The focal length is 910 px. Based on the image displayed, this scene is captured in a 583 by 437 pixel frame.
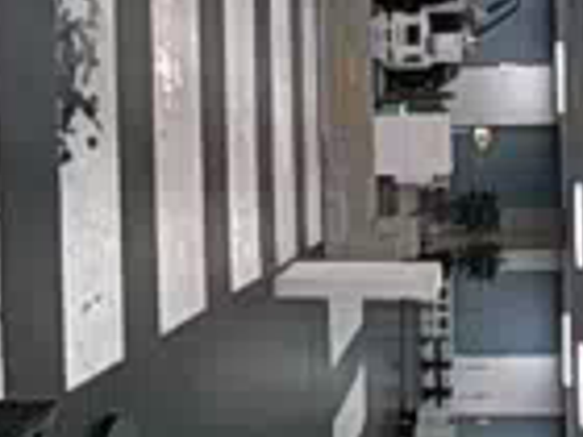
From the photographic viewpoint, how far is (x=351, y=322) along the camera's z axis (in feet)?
26.516

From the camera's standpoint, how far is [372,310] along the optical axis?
377.82 inches

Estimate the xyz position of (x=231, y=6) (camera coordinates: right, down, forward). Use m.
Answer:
(-0.272, -0.989, 4.189)

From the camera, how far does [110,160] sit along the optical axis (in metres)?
2.826

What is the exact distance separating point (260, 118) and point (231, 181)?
66.2 centimetres

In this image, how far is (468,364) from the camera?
14264 mm

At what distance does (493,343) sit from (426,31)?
6.448 metres

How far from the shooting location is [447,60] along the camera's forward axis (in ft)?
32.303

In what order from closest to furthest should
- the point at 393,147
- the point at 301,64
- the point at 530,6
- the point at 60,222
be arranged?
1. the point at 60,222
2. the point at 301,64
3. the point at 393,147
4. the point at 530,6

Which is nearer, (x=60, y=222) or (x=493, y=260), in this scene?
(x=60, y=222)

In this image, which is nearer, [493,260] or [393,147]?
[393,147]

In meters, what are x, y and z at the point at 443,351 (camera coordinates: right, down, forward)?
(2.438, 2.101, 14.362)

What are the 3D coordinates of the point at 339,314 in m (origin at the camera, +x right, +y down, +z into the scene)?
(0.404, 0.762, 7.354)

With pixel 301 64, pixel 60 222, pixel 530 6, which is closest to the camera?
pixel 60 222

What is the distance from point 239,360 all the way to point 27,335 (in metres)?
2.063

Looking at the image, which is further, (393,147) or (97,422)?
(393,147)

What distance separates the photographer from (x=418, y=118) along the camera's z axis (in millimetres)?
8870

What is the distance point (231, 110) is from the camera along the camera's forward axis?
4177mm

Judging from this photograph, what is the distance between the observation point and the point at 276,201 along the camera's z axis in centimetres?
507.5

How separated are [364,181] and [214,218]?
3887 mm

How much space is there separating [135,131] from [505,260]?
11.645 meters

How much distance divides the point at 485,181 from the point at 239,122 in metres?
10.077

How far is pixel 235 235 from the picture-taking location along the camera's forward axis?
166.10 inches
